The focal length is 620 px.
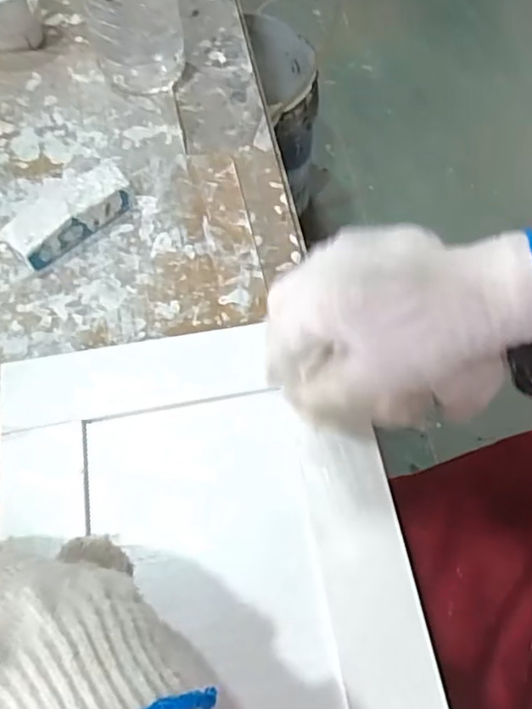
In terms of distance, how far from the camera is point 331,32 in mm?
1644

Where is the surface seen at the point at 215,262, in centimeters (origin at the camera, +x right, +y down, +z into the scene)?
(-2.9, -5.5, 37.5)

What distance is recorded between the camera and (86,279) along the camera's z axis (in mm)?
373

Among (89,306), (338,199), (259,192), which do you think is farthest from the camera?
(338,199)

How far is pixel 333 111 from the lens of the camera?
1.513 metres

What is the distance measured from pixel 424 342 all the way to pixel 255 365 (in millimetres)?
106

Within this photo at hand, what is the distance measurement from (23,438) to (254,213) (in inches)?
7.34

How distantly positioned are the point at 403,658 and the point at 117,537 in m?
0.139

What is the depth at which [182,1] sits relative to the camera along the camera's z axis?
49.7cm

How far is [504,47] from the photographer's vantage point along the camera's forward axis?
1.749 meters

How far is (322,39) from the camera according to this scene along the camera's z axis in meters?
1.621

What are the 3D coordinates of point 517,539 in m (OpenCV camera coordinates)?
(0.150, 0.111, 0.357)

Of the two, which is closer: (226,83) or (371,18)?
(226,83)

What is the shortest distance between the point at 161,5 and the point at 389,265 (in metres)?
0.246

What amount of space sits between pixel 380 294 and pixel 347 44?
1614mm

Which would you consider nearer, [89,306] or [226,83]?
[89,306]

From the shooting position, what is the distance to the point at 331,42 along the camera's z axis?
1635 mm

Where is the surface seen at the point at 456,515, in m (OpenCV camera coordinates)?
(0.120, 0.100, 0.378)

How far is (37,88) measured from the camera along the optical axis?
0.445 meters

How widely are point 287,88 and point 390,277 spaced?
3.569 feet

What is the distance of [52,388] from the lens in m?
0.327

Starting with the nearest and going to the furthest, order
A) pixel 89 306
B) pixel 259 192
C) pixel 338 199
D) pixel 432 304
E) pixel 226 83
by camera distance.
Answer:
1. pixel 432 304
2. pixel 89 306
3. pixel 259 192
4. pixel 226 83
5. pixel 338 199
